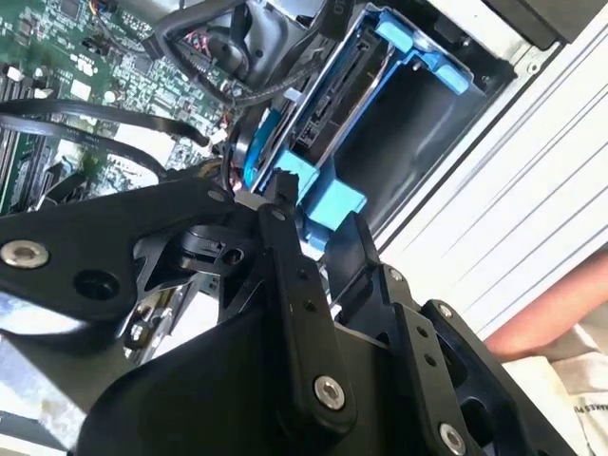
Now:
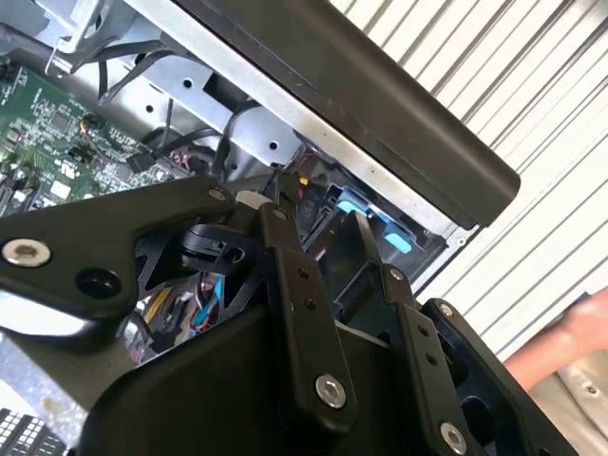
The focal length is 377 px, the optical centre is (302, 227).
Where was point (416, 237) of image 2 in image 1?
[474, 76]
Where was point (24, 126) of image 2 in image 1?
[34, 16]
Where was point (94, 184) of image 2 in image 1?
[113, 81]
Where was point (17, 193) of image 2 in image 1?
[38, 91]
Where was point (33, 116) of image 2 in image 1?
[42, 3]
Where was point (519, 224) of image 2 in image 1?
[593, 108]
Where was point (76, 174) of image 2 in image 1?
[94, 70]
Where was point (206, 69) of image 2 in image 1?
out of view
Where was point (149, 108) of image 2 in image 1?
out of view
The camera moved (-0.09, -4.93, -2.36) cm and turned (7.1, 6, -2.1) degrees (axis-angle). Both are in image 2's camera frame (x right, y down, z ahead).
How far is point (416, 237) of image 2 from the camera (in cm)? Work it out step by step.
Match in image 1: (474, 76)
Lens distortion: small
Corrected for the turn = (474, 76) rotated by (-7.1, -6, 2.1) degrees = (427, 138)
Shift in y = 138 - 237 = -99 px
Pixels from centre = 138 - 227 = -89 px
Depth = (focal length · move down - pixels from centre · move ahead) / shift = (377 · (-4.93) - (-89) · (-2.36)) / (-99) = (-1858.61 - 210.04) / (-99) = -2068.65 / (-99) = 20.9 cm
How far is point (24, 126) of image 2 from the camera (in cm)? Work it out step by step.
Match in image 1: (34, 16)
Lens distortion: small
Corrected for the turn = (34, 16) rotated by (-7.1, -6, 2.1) degrees = (-3, 49)
Shift in y = 49 - 126 = -77 px
Pixels from centre = 49 - 227 = -178 px
Depth = (focal length · move down - pixels from centre · move ahead) / shift = (377 · (-4.93) - (-178) · (-2.36)) / (-77) = (-1858.61 - 420.08) / (-77) = -2278.69 / (-77) = 29.6 cm
